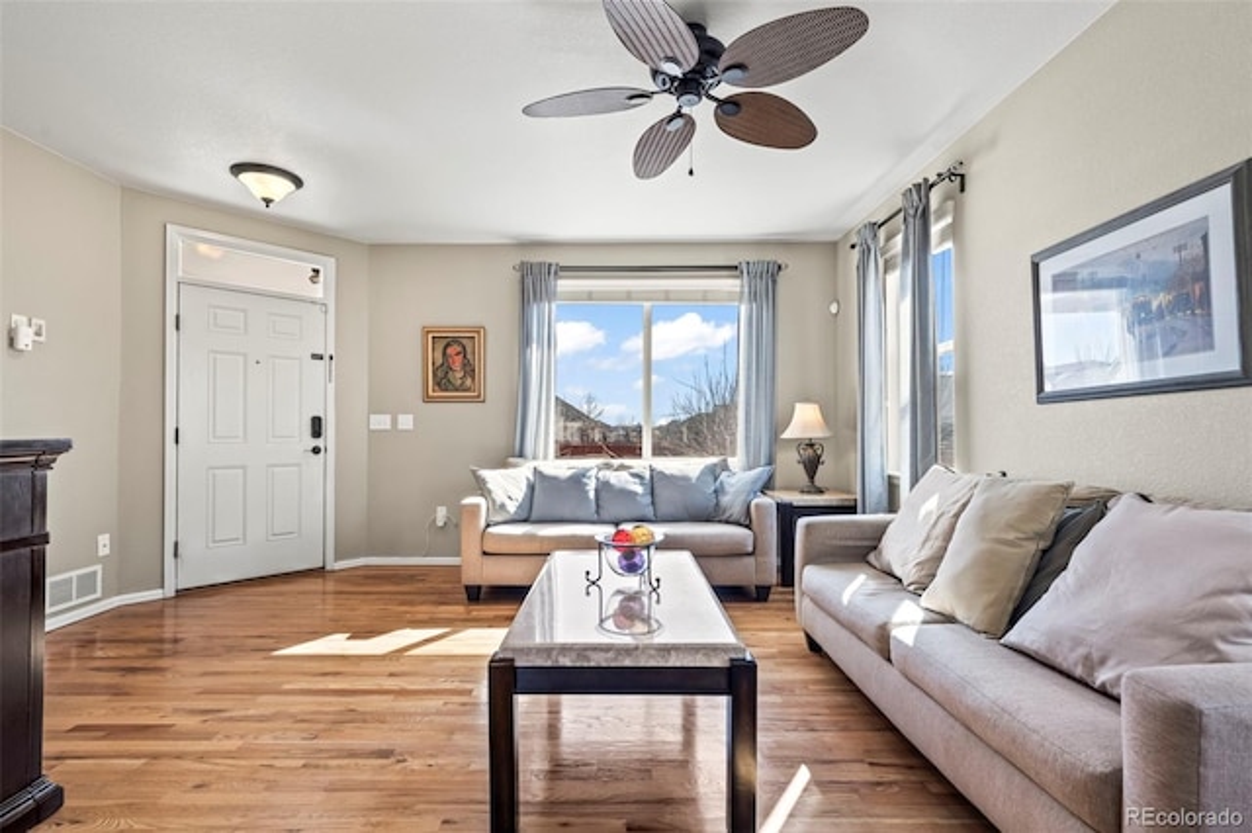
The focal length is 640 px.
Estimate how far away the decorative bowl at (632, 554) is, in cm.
218.4
